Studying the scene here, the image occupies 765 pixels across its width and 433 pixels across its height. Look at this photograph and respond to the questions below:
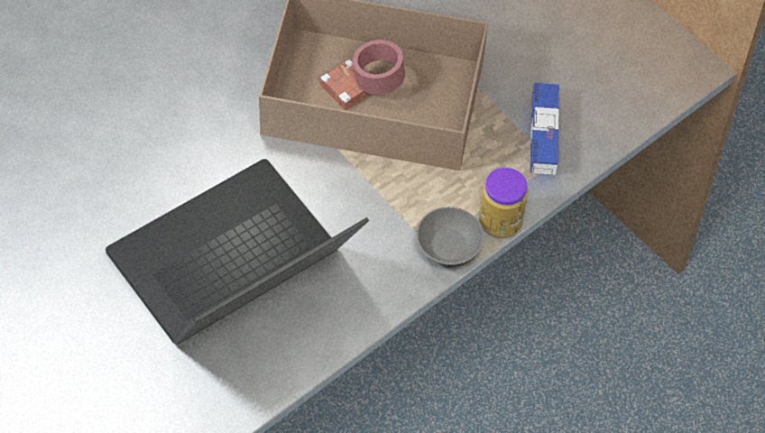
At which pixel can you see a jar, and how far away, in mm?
(503, 202), 3438 mm

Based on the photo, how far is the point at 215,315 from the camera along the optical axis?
327.7cm

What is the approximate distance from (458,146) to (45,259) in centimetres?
77.1

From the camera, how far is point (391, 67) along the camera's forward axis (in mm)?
3731

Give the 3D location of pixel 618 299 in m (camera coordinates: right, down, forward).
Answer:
(0.525, 0.186, 4.337)

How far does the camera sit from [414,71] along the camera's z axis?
3.727 meters

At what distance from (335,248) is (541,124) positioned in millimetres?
477

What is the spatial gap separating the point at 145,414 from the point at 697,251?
1.585 meters

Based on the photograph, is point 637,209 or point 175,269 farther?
point 637,209

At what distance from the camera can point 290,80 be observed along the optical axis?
12.159 ft

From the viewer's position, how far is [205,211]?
3.531 meters

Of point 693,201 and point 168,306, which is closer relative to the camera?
point 168,306

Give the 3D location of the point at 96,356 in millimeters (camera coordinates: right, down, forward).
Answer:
(-495, 243, 3376)

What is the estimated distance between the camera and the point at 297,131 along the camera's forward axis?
3.607 meters

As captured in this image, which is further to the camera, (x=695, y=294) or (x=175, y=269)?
(x=695, y=294)

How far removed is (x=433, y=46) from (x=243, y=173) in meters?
0.459

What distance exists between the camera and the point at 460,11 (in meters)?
3.816

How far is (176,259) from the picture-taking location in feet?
11.398
